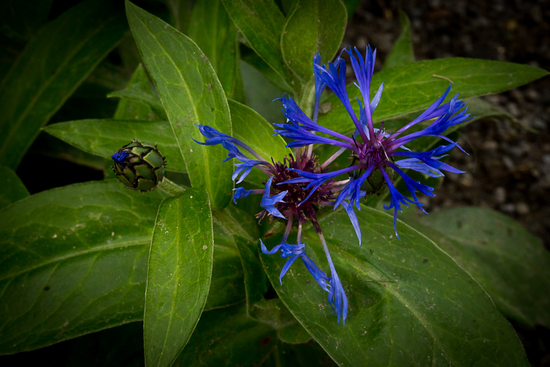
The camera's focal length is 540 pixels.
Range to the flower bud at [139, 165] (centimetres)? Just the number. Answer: 16.8
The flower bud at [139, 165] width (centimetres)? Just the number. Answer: 1.5
